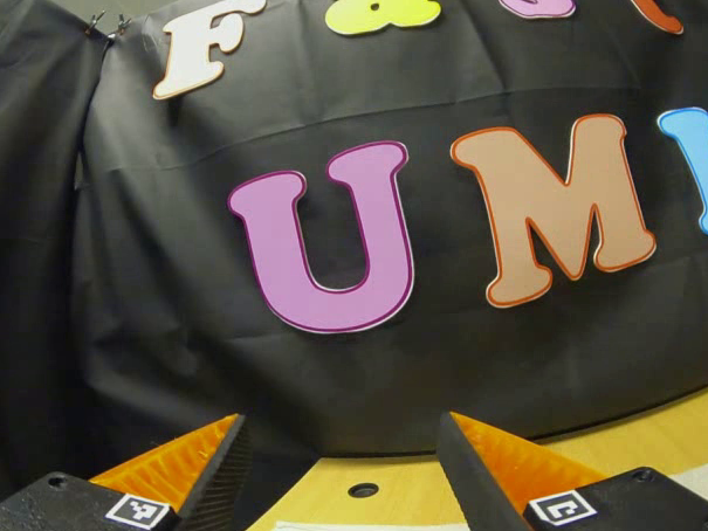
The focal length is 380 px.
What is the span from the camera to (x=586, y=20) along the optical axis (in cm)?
50.2

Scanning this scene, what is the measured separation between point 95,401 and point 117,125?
0.710 metres

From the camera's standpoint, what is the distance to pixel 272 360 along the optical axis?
0.620 meters

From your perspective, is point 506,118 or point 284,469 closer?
point 506,118

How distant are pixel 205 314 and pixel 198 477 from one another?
57.9 cm

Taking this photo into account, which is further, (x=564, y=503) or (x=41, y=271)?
(x=41, y=271)

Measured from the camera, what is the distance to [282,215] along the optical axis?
1.943 feet

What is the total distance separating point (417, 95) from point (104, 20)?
113.2 centimetres

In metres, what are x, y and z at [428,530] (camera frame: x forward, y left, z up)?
(0.390, -0.107, -0.420)

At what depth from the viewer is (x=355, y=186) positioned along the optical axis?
1.845ft

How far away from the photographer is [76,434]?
56.5 cm

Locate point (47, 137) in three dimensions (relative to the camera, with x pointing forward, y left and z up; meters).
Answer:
(0.594, 0.702, 0.329)

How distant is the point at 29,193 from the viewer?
21.76 inches

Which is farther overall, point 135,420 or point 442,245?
point 135,420

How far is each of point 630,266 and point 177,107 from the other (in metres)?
0.921

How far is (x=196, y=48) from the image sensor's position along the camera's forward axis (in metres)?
0.680

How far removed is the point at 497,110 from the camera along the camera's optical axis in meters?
0.536

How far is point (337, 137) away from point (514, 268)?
367mm

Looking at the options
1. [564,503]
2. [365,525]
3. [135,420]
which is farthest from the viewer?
[135,420]

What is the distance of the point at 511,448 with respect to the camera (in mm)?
106

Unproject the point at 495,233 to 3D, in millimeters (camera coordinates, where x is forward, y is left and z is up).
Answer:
(530, -212, 54)

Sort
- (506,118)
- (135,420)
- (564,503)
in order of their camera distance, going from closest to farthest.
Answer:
1. (564,503)
2. (506,118)
3. (135,420)

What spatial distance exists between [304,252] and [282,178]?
0.473 ft
